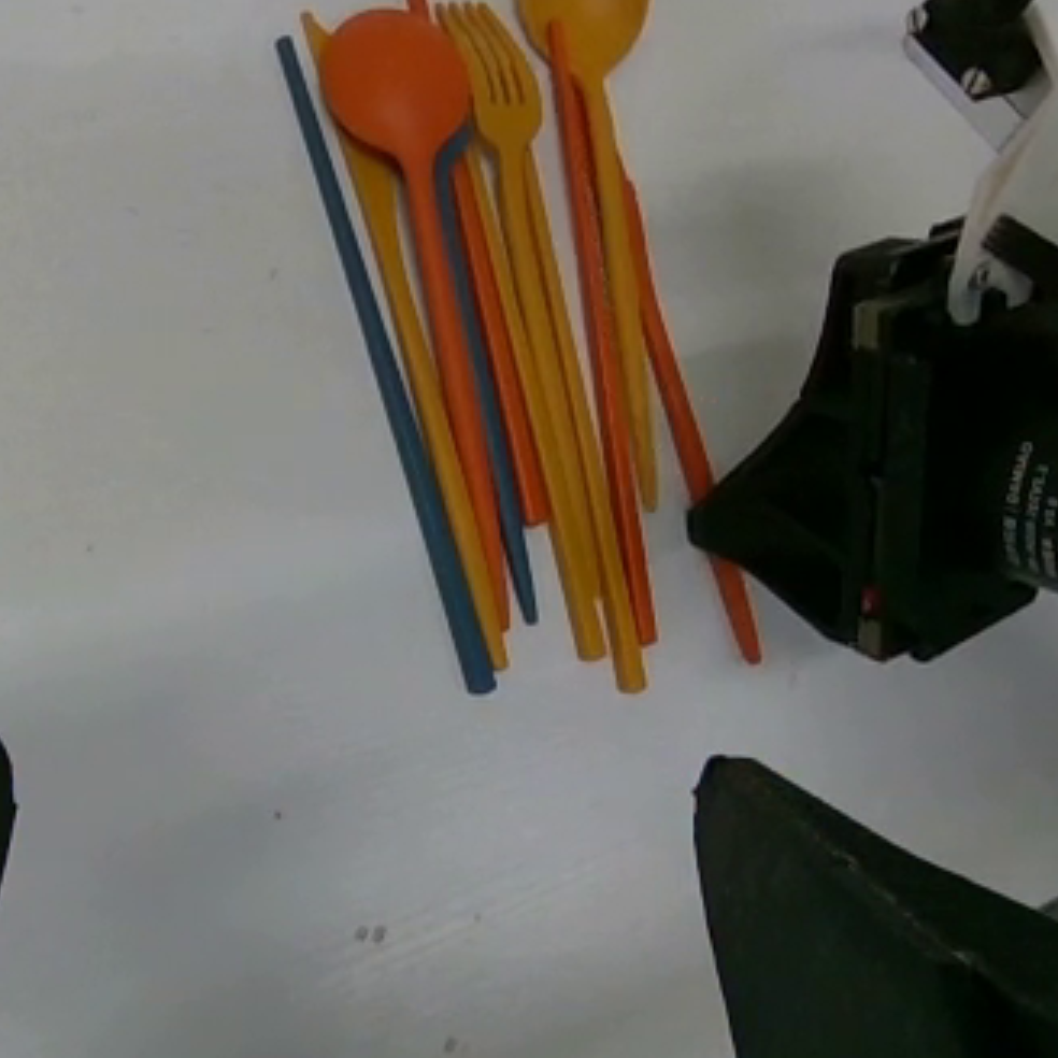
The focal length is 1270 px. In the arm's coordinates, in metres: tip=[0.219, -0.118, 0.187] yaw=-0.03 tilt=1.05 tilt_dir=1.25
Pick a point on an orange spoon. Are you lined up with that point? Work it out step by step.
Orange spoon: at (391, 75)
Spot straight below the gripper: (58, 757)
Gap right in the image ≈ 0.078 m
Gap up in the image ≈ 0.182 m
Image right, in the arm's axes = (cos(yaw), sin(yaw)) = (cos(-0.03), sin(-0.03)) = (1.000, -0.030)
Image up, in the arm's axes = (-sin(yaw), cos(yaw)) = (0.030, 1.000)
Move = gap right × image right + gap up × image up = 0.078 × (1.000, -0.030) + 0.182 × (0.030, 1.000) = (0.083, 0.180) m
Goal = tip + move = (0.219, -0.118) + (0.083, 0.180) = (0.302, 0.062) m
Length of the move = √(0.083² + 0.180²) = 0.198 m
Lined up (within 0.02 m)? 0.198 ≥ 0.02, so no
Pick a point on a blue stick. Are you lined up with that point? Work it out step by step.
Blue stick: at (420, 485)
Spot straight below the gripper: (58, 757)
Gap right in the image ≈ 0.096 m
Gap up in the image ≈ 0.076 m
Image right, in the arm's axes = (cos(yaw), sin(yaw)) = (cos(-0.03), sin(-0.03)) = (1.000, -0.030)
Image up, in the arm's axes = (-sin(yaw), cos(yaw)) = (0.030, 1.000)
Move = gap right × image right + gap up × image up = 0.096 × (1.000, -0.030) + 0.076 × (0.030, 1.000) = (0.098, 0.073) m
Goal = tip + move = (0.219, -0.118) + (0.098, 0.073) = (0.317, -0.045) m
Length of the move = √(0.098² + 0.073²) = 0.122 m
Lined up (within 0.02 m)? 0.122 ≥ 0.02, so no
